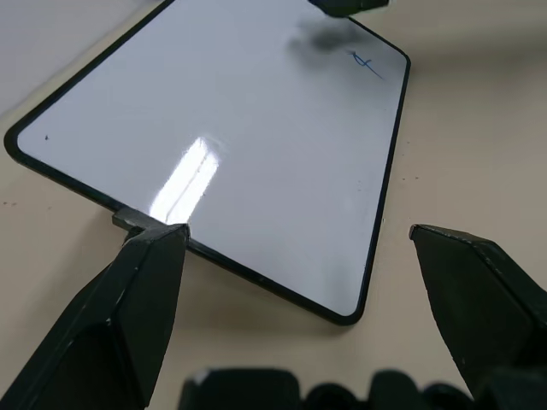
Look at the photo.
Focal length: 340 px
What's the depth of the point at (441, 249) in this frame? Estimated at 8.8 centimetres.
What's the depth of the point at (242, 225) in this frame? Estimated at 16.4 centimetres.
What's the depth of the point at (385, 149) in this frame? Estimated at 23.3 centimetres.
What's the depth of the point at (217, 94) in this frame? Estimated at 19.4 centimetres.
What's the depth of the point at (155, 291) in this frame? Estimated at 7.4 centimetres.
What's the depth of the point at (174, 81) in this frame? Estimated at 18.3 centimetres.
